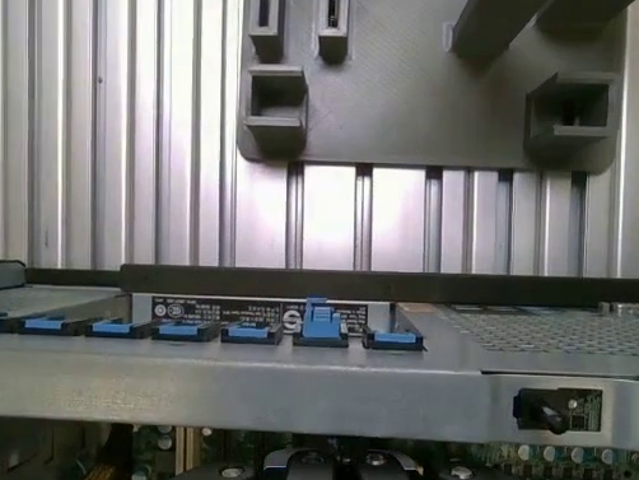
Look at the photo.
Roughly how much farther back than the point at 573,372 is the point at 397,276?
15.1 cm.

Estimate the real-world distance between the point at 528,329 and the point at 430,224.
10.4 cm.

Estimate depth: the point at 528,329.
19.0 cm.

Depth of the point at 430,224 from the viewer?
28.3 cm.

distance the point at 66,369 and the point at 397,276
18.2 cm.

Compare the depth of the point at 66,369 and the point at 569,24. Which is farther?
The point at 569,24.

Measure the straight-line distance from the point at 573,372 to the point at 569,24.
22.6 cm.

